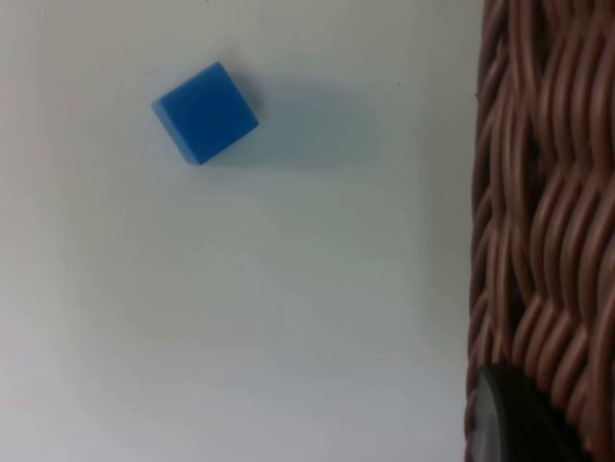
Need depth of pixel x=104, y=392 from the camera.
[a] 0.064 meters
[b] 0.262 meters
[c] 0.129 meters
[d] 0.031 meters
b
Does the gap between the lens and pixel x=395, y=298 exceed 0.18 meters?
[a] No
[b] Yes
b
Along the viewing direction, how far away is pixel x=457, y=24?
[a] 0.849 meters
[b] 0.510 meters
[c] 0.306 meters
c
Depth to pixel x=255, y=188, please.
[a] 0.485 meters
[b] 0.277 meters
b
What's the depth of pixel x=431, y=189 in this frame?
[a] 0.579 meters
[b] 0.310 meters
b
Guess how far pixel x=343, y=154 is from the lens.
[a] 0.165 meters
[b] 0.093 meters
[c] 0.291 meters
c
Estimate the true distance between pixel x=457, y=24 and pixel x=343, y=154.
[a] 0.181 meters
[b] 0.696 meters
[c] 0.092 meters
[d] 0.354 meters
c
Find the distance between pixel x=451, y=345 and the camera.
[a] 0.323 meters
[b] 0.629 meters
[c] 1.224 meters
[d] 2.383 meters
a
